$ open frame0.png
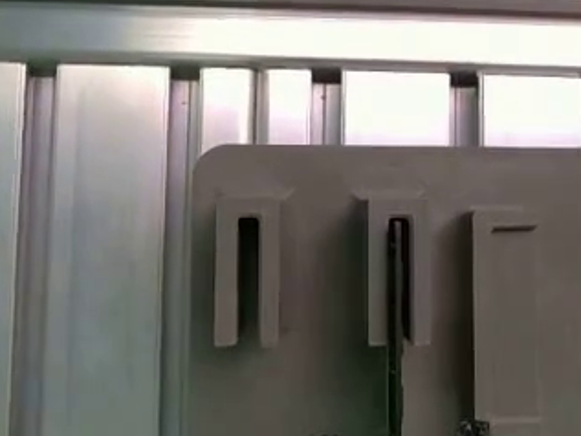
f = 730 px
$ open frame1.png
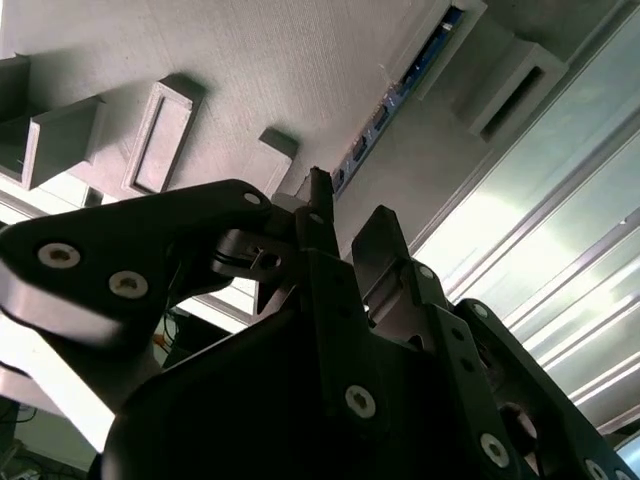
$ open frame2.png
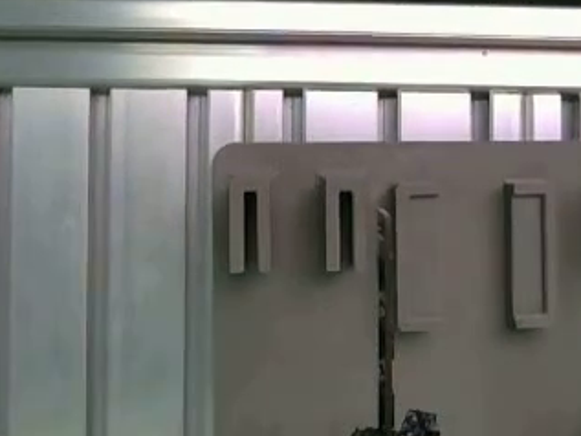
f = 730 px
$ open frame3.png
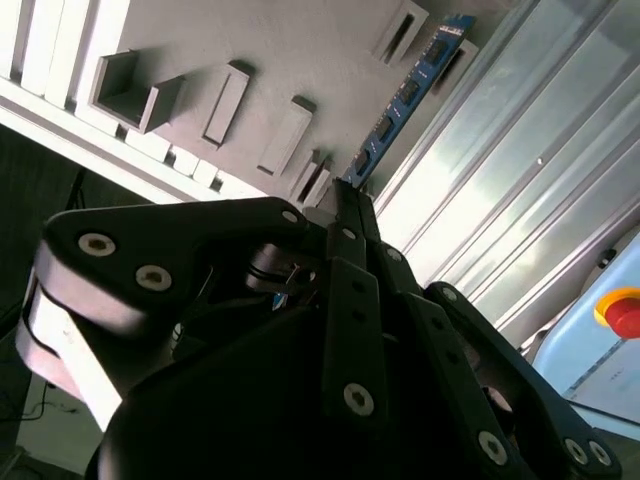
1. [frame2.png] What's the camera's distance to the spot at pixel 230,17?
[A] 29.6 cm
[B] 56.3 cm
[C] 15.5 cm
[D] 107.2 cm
A
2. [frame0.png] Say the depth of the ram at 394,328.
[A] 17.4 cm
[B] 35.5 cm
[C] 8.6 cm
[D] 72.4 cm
A
